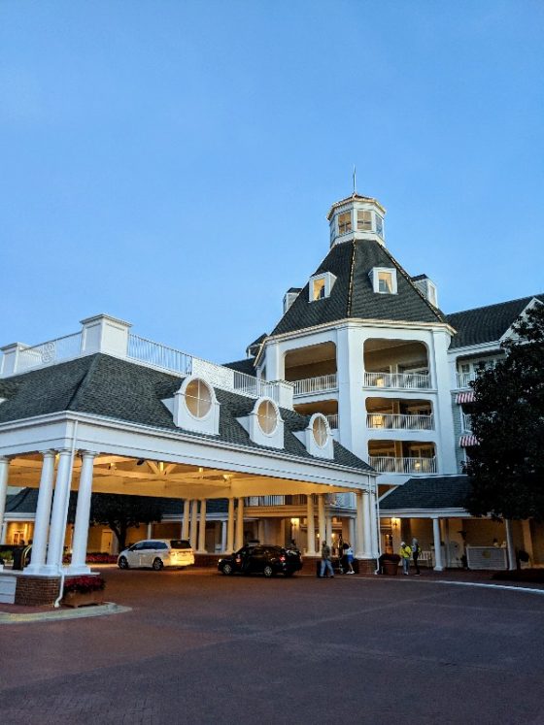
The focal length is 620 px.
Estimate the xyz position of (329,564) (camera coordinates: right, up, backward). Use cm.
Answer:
(238, -833, -2548)

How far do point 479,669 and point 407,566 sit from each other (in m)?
21.6

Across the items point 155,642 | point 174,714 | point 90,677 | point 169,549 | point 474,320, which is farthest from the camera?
point 474,320

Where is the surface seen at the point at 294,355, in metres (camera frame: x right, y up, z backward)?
(1.70, 0.51, -45.97)

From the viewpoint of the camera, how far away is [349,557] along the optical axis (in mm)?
27672

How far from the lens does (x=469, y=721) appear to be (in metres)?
6.02

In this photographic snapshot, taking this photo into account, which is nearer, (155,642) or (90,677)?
(90,677)

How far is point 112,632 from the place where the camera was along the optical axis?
11.0m

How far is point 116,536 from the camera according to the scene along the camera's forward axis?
46969 millimetres

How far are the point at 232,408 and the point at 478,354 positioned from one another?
890 inches

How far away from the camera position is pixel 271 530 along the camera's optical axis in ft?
126

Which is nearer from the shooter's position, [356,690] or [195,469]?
[356,690]

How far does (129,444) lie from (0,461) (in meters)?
3.67

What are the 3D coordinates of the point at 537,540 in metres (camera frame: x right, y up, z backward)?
(14.58, -9.76, -33.94)

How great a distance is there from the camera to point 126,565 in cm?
3522

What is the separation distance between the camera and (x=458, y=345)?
4075 centimetres

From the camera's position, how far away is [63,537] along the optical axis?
14.9m

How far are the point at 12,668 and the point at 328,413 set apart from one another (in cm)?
3621

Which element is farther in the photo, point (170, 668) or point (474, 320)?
point (474, 320)

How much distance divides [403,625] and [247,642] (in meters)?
3.74

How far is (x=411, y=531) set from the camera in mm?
37844

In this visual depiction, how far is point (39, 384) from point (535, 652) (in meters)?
15.1

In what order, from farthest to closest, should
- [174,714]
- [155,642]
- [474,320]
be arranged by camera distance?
[474,320] > [155,642] > [174,714]
